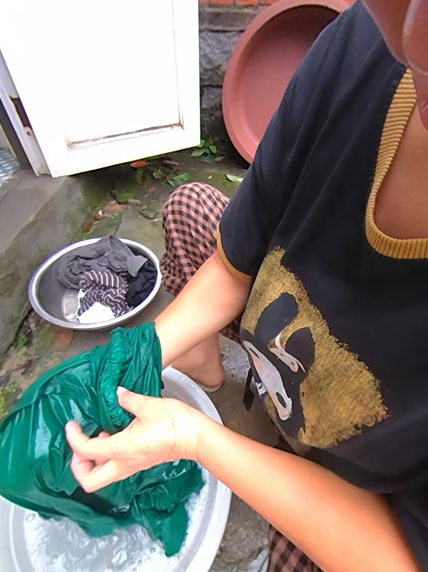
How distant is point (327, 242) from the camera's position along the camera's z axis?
0.220 m

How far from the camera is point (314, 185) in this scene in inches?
8.87

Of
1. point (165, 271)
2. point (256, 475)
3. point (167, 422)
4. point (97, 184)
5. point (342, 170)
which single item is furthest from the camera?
point (97, 184)

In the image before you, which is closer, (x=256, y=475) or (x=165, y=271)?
(x=256, y=475)

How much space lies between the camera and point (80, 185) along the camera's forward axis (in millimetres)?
1297

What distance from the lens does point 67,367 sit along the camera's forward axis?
0.341 metres

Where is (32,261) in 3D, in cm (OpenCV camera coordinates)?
(-63.7, -8.5, 95.9)

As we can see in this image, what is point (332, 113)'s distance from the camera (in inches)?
8.09

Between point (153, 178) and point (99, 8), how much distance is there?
904 millimetres

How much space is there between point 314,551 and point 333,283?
21.2 cm

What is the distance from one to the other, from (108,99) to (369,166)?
3.724 feet

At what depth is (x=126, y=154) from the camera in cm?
128.1

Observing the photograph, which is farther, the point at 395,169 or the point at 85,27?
the point at 85,27

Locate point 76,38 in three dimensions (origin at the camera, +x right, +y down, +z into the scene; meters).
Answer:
(-0.352, -0.631, 0.699)

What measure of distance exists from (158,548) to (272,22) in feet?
6.437

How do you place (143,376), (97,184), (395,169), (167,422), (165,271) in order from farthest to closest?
(97,184) > (165,271) > (143,376) > (167,422) > (395,169)

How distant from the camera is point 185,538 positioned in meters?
0.458

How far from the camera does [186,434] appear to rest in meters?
0.278

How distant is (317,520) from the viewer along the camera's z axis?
21.9 cm

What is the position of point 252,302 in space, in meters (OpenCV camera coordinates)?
(0.043, 0.018, 0.304)

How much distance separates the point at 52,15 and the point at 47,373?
0.740m

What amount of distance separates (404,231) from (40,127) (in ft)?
3.797

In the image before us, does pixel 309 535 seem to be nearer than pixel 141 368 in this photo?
Yes
